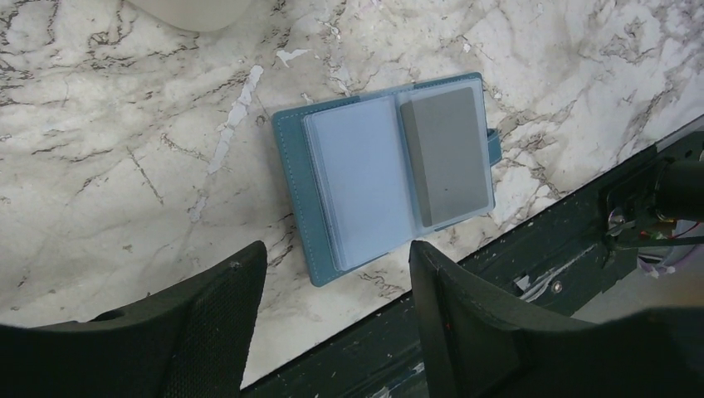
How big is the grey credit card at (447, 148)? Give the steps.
Actual size ~ 8.4 cm
Edges: (438, 94), (460, 214)
Size in the image = sqrt((460 - 438)**2 + (214 - 94)**2) = 122 px
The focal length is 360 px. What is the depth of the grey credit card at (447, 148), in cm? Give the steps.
Distance = focal length * actual size / size in the image = 360 * 8.4 / 122 = 24.8 cm
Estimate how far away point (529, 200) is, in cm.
30.9
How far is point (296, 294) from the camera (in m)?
0.23
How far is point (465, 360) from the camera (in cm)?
8.0
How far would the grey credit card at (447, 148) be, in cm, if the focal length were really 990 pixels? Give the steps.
Distance = focal length * actual size / size in the image = 990 * 8.4 / 122 = 68.2 cm
